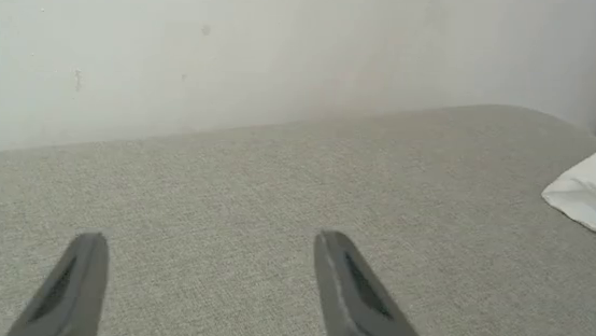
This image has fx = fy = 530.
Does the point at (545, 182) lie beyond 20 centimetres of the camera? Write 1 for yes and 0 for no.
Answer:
1
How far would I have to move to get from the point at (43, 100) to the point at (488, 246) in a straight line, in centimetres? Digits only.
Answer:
38.0
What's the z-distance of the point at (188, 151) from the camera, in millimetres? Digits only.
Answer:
379
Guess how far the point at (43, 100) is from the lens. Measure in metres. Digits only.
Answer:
0.459
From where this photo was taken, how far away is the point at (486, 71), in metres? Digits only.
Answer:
0.803
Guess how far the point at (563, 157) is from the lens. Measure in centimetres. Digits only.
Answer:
52.8
